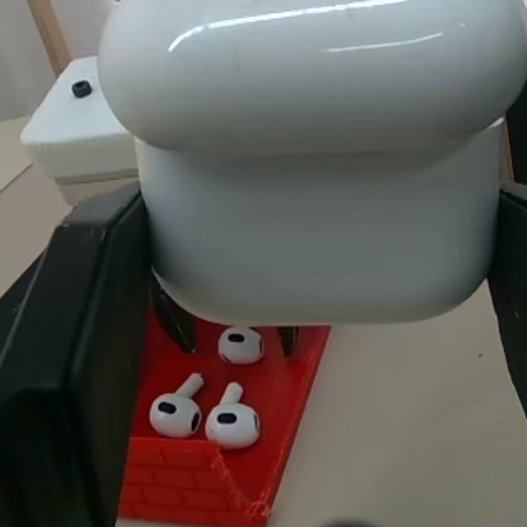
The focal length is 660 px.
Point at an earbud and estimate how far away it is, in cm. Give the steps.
Location: (175, 412)
Opposite edges: (152, 404), (197, 406)
Size in pixels = √((197 − 152)² + (406 − 404)²) = 45 px
True size ≈ 1.6 cm
Depth = focal length × true size / size in pixels = 660 × 1.6 / 45 = 23.5 cm
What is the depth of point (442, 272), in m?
0.088
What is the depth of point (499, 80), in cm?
7.4
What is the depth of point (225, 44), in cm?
7.5
